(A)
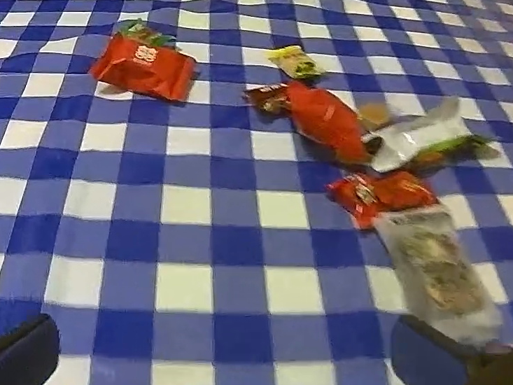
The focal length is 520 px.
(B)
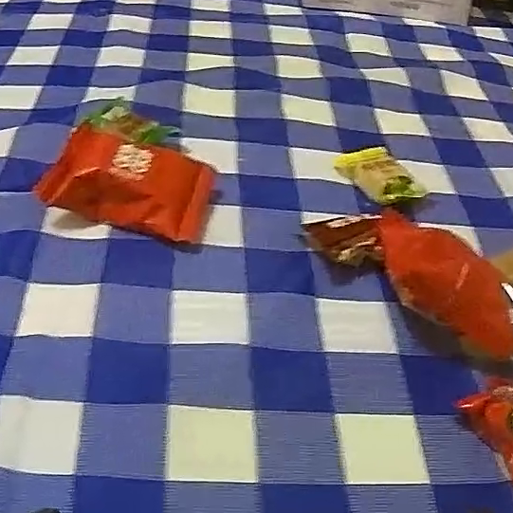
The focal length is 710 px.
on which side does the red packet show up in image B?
Left
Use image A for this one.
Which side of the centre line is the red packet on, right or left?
Left
